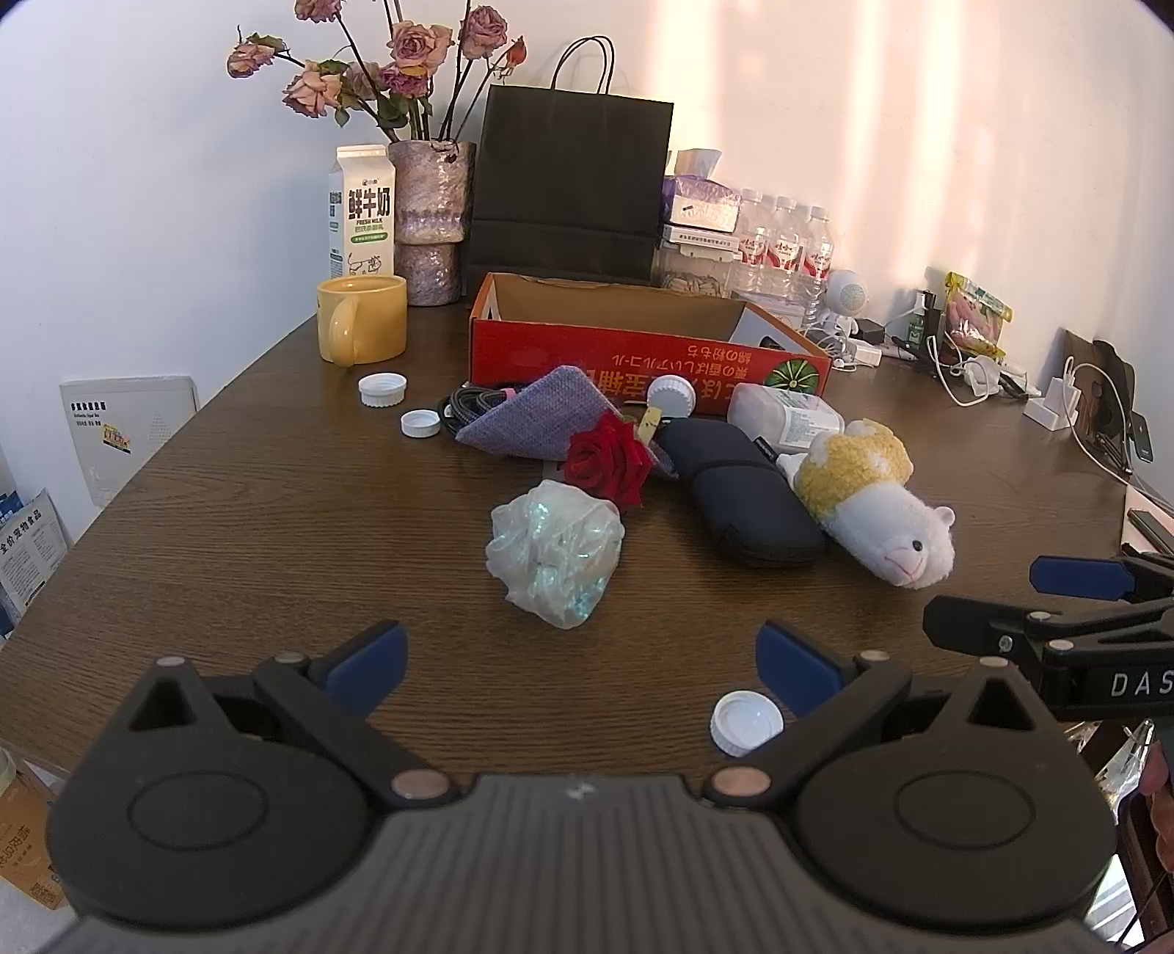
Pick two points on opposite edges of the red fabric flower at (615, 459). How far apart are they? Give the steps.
Physical size ≈ 5.0 cm
Opposite edges: (570, 439), (648, 474)
Size in the image = √((648 − 570)² + (474 − 439)²) = 85 px
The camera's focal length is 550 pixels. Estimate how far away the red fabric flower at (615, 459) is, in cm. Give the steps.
Depth = focal length × physical size ÷ size in the image = 550 × 5.0 ÷ 85 = 32.4 cm
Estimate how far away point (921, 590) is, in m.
0.302
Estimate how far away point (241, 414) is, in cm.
40.2
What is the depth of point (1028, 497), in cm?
44.9
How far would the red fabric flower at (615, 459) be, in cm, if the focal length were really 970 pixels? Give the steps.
Depth = focal length × physical size ÷ size in the image = 970 × 5.0 ÷ 85 = 57.1 cm
